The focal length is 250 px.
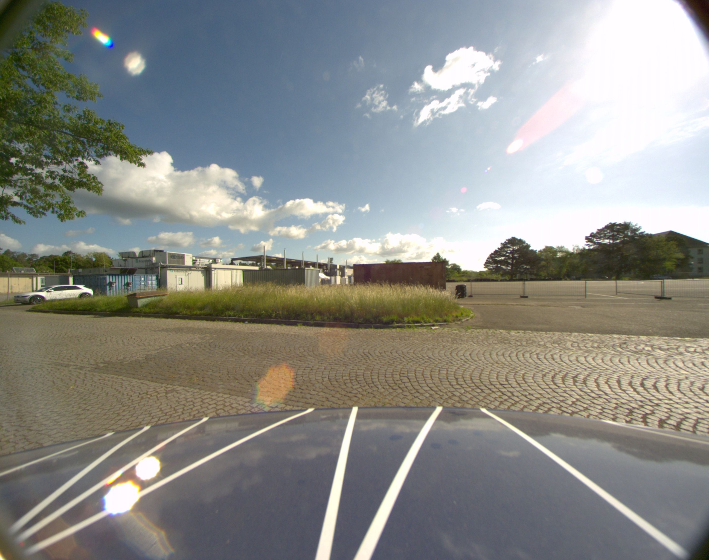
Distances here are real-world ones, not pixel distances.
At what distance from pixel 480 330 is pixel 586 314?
6.28 m

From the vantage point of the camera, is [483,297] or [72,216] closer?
[72,216]

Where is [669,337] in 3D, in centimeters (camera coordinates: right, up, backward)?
(872, -151, -693)

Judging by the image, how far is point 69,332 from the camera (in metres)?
9.03

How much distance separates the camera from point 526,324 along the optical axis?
355 inches

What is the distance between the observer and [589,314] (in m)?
10.7

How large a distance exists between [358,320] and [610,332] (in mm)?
7784

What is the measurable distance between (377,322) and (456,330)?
2.71 meters

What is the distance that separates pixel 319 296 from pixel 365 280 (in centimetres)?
692

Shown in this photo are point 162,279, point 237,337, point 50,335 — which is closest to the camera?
point 237,337

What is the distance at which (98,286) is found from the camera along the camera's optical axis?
26.4 metres

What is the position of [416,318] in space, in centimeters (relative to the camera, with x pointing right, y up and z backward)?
(228, -134, -935)

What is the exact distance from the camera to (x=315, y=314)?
10.3 metres

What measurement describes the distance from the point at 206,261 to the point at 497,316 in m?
45.8

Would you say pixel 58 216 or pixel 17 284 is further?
pixel 17 284

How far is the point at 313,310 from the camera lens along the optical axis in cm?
1066

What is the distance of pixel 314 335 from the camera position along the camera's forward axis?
7998 mm

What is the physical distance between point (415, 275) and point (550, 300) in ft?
29.9

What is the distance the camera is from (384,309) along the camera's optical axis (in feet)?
31.0

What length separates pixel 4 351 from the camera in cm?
664

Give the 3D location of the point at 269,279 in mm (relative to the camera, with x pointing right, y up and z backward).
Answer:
(-6927, 298, -20015)

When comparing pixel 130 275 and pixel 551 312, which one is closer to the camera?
pixel 551 312

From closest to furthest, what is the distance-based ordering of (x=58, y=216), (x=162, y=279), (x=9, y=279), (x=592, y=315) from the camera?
(x=592, y=315)
(x=58, y=216)
(x=162, y=279)
(x=9, y=279)
